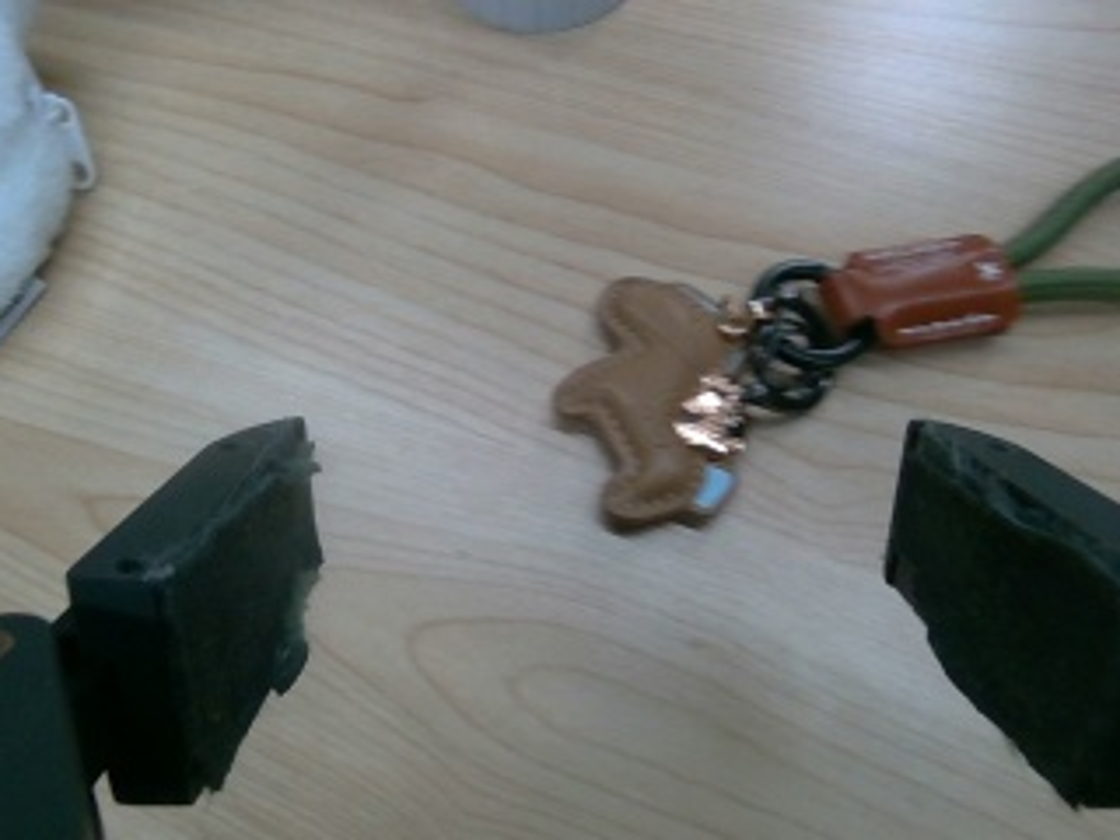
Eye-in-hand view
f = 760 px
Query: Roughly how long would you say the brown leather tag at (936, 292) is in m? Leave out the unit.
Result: 0.040
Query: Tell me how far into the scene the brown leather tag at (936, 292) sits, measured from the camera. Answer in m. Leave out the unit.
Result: 0.162
